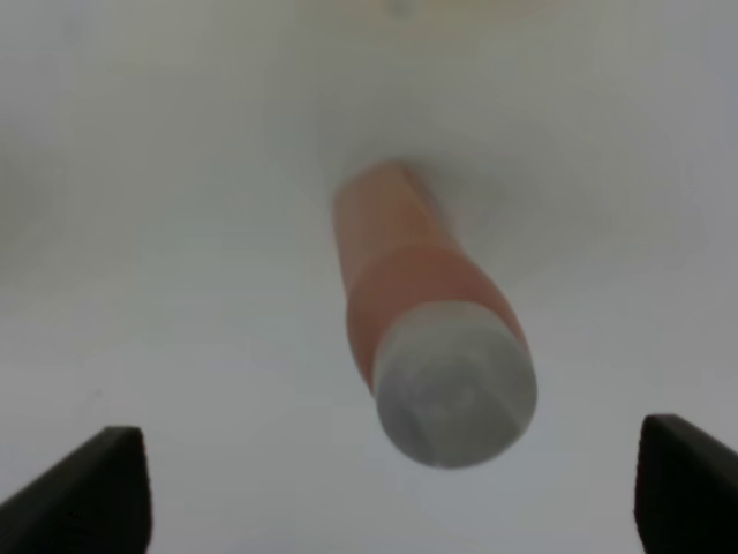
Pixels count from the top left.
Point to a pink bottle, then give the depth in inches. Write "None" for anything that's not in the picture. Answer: (432, 335), 5.5 inches
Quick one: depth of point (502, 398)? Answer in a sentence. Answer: Point (502, 398) is at a depth of 5.5 inches.
